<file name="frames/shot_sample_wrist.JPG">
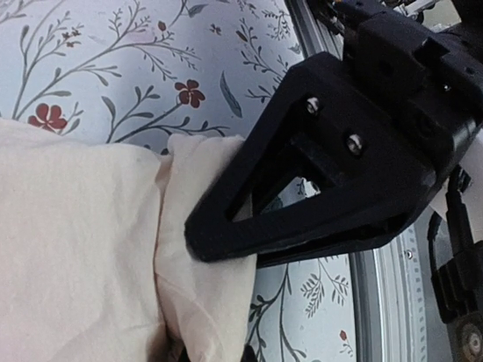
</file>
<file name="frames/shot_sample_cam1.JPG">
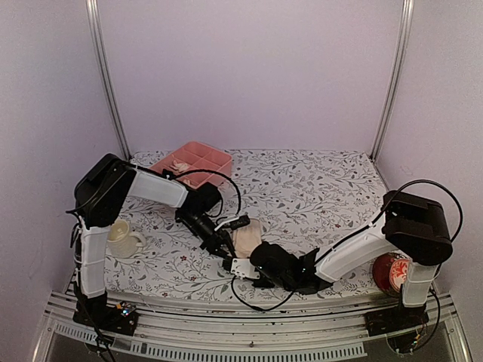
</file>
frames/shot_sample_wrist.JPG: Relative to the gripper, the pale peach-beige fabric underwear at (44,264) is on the left.
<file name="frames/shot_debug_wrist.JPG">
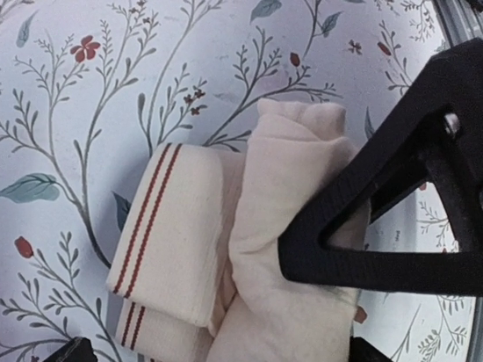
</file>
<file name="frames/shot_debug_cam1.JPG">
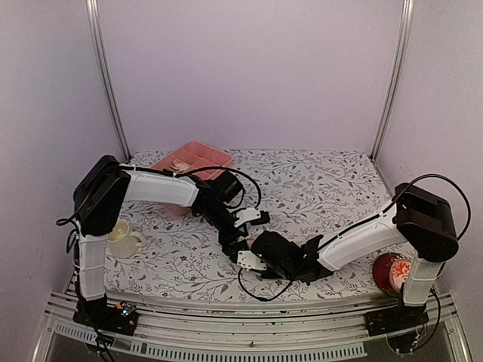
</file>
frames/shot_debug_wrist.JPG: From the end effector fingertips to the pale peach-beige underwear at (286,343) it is 29 mm.
